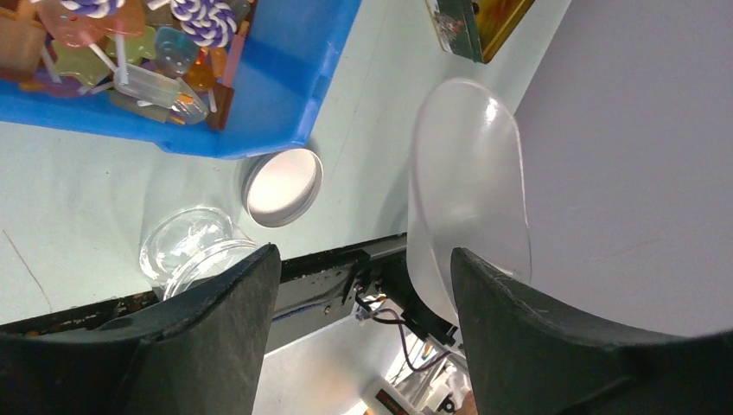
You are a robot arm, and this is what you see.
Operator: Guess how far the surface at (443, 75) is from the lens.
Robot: 18.2 inches.
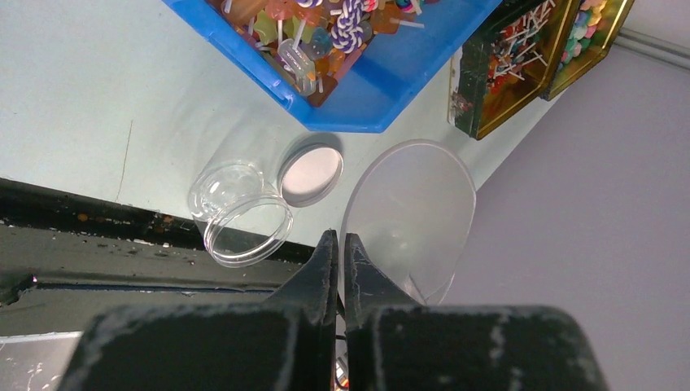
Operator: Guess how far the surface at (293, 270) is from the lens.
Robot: 20.6 inches.
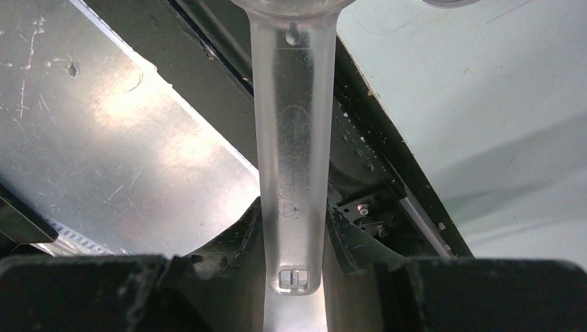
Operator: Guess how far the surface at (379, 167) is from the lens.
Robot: 12.6 inches.
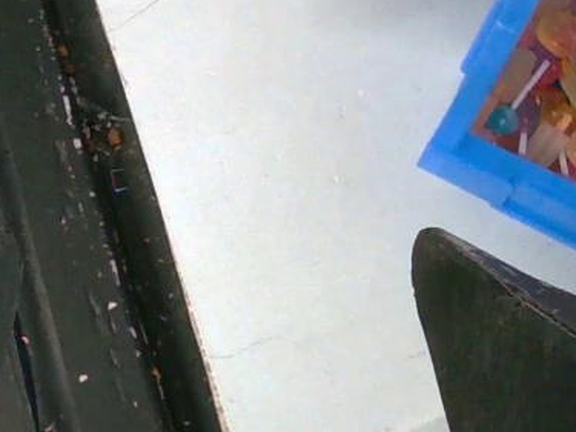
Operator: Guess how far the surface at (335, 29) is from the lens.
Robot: 15.3 inches.
